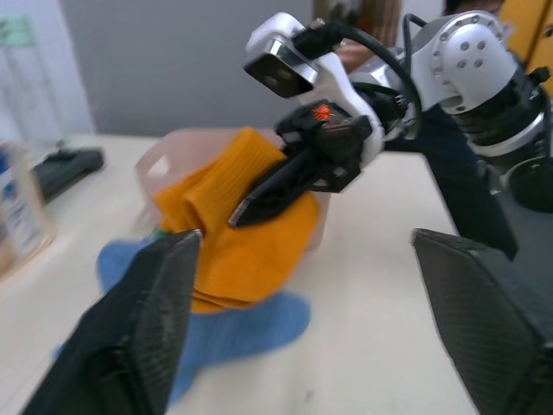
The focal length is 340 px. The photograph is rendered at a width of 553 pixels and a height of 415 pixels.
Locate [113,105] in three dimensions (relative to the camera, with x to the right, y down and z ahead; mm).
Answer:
(-399, -247, 846)

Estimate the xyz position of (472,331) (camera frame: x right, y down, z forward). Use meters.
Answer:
(0.041, 0.026, 0.071)

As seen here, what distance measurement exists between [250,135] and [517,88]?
210 mm

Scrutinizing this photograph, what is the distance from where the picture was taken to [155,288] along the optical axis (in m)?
0.066

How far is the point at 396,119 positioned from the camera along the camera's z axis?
25.4 centimetres

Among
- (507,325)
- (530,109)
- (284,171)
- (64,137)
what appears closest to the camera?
(507,325)

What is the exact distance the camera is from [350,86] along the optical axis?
224mm

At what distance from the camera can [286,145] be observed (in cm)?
24.6

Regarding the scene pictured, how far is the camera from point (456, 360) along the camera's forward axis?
3.11 inches

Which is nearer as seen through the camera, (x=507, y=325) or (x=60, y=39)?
(x=507, y=325)

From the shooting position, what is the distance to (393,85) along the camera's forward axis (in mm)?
249

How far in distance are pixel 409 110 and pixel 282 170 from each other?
110 millimetres

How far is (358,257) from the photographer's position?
0.402 meters

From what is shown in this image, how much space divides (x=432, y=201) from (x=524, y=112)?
261 mm

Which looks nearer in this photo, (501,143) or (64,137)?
(501,143)

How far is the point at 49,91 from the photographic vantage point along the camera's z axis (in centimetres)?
61.9

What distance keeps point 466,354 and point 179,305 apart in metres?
0.064

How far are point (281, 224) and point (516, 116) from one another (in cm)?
20.6

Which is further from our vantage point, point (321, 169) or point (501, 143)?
point (501, 143)

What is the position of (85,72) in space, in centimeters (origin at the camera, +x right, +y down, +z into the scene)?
(-45.4, -31.9, 81.6)

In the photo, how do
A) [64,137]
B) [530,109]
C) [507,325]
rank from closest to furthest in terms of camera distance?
1. [507,325]
2. [530,109]
3. [64,137]

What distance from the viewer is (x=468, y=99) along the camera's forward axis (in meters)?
0.266

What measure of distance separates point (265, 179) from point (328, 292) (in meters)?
0.183
